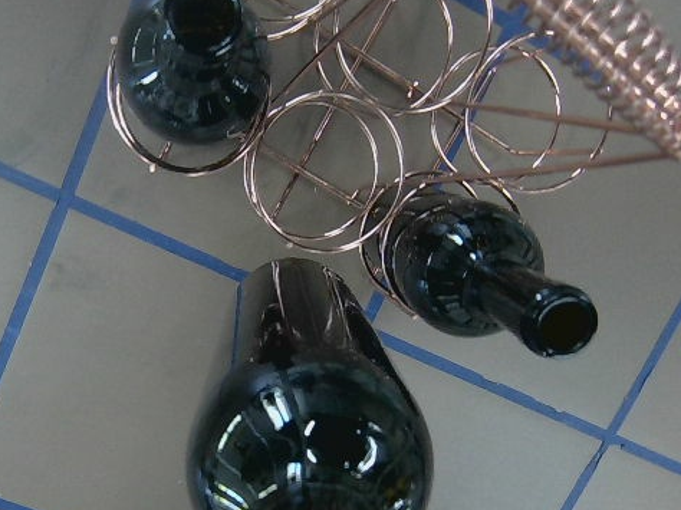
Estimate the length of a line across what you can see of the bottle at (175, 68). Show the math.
Physical span: about 6.8 cm
Endpoints: (117, 68), (267, 68)
Span in the image = 267 - 117 = 150 px
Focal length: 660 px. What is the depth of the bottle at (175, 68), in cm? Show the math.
Depth = focal length * physical span / span in the image = 660 * 6.8 / 150 = 29.9 cm
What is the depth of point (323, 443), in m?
0.172
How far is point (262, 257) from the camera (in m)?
0.487
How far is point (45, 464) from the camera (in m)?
0.511
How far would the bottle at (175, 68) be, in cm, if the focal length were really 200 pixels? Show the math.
Depth = focal length * physical span / span in the image = 200 * 6.8 / 150 = 9.1 cm
